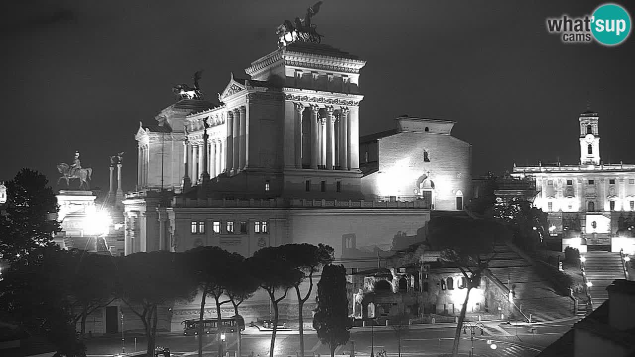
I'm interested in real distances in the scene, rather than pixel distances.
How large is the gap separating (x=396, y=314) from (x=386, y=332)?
4.59 meters

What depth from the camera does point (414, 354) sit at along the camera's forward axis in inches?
2176

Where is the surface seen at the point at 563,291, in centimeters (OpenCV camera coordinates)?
(2753, 1261, 7512)

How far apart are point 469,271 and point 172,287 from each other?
30889 mm

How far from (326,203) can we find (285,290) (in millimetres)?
22198

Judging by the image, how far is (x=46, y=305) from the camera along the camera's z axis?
155 feet

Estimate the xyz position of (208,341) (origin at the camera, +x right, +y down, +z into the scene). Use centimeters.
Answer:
(-999, 1492, 6138)

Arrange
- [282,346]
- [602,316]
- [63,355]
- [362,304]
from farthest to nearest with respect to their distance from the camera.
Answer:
1. [362,304]
2. [282,346]
3. [63,355]
4. [602,316]

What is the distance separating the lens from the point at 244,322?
67.9 metres

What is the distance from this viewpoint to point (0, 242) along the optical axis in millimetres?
62969

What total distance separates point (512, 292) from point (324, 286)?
26.5 metres

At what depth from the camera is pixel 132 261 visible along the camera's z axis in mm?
53875

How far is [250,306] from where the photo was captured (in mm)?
70000

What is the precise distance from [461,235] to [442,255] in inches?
160

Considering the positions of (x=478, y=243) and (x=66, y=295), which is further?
(x=478, y=243)

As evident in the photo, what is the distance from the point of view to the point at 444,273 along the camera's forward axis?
72.1 meters

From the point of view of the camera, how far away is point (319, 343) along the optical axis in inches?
2357

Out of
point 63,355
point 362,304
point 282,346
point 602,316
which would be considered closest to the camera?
point 602,316

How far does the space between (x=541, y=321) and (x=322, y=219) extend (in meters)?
25.7

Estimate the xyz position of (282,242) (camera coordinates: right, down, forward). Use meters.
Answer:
(-3.91, 7.04, 74.19)

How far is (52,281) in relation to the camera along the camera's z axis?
49062 mm

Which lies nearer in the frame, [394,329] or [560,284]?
[394,329]

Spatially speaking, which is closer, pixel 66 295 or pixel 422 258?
pixel 66 295
